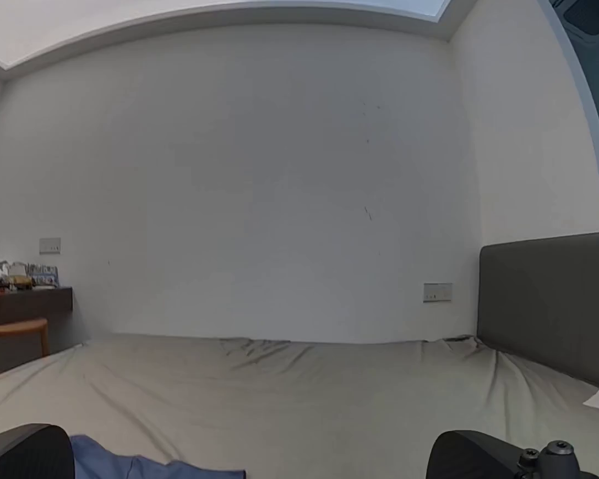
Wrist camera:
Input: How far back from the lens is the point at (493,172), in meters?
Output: Roughly 1.479 m
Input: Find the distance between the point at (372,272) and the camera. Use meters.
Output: Roughly 1.540 m
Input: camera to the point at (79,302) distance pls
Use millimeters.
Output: Roughly 1425 mm
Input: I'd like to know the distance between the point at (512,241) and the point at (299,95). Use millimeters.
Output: Roughly 1314 mm
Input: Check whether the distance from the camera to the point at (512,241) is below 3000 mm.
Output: Yes
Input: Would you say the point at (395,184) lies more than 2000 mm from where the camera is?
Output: No
